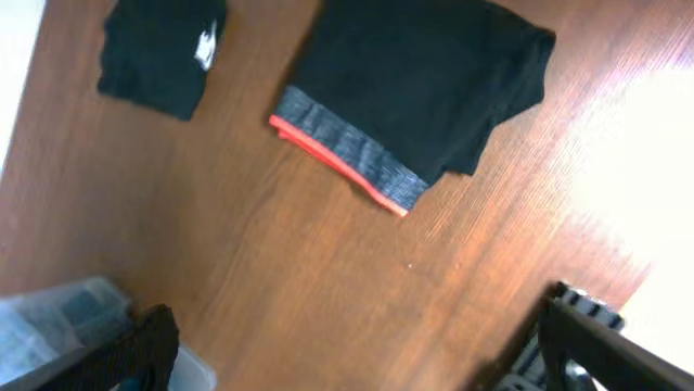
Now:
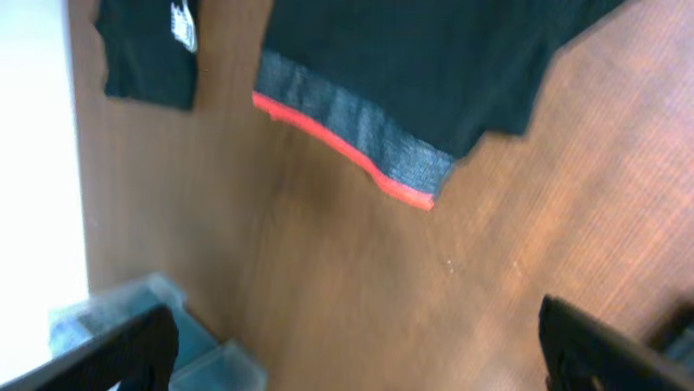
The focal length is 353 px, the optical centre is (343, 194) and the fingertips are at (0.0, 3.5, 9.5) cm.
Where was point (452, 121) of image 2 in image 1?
[432, 160]
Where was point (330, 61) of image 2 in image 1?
[344, 104]
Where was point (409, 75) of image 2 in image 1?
[405, 125]
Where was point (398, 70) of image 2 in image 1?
[397, 120]
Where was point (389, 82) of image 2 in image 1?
[389, 127]
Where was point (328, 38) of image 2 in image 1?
[344, 88]
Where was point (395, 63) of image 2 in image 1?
[395, 115]
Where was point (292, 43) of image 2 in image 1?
[314, 86]
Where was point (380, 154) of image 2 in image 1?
[376, 177]
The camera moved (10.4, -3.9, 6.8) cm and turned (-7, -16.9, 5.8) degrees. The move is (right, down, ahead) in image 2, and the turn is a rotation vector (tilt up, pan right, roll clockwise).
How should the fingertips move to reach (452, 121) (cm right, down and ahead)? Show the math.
In image 1: (432, 160)
Lens distortion: small
With the camera's turn undone = (432, 160) rotated by (7, 16.9, -5.8) degrees = (552, 92)
Disparity in x = 552 - 452 = 100 px
Pixels from centre = 552 - 343 = 209 px
Depth = (focal length * move right - pixels from centre * move ahead) / disparity = (353 * 10.4 - 209 * 6.8) / 100 = (3671.2 - 1421.2) / 100 = 2250 / 100 = 22.5 cm
Right of the camera = (x - centre x) * depth / focal length = (452 - 343) * 22.5 / 353 = 6.9 cm
Down from the camera = (y - centre y) * depth / focal length = (121 - 194) * 22.5 / 353 = -4.7 cm
Offset = (right, down, depth) - fingertips = (6.9, -4.7, 22.5) - (0.0, 3.5, 9.5) = (6.9, -8.2, 13.0) cm
Would the fingertips close on that exact spot? no
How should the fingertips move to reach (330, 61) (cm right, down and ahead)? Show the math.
In image 1: (344, 104)
Lens distortion: small
With the camera's turn undone = (344, 104) rotated by (7, 16.9, -5.8) degrees = (441, 46)
Disparity in x = 441 - 330 = 111 px
Pixels from centre = 441 - 343 = 98 px
Depth = (focal length * move right - pixels from centre * move ahead) / disparity = (353 * 10.4 - 98 * 6.8) / 111 = (3671.2 - 666.4) / 111 = 3004.8 / 111 = 27.1 cm
Right of the camera = (x - centre x) * depth / focal length = (330 - 343) * 27.1 / 353 = -1.0 cm
Down from the camera = (y - centre y) * depth / focal length = (61 - 194) * 27.1 / 353 = -10.2 cm
Offset = (right, down, depth) - fingertips = (-1.0, -10.2, 27.1) - (0.0, 3.5, 9.5) = (-1.0, -13.7, 17.6) cm
Would the fingertips close on that exact spot? no
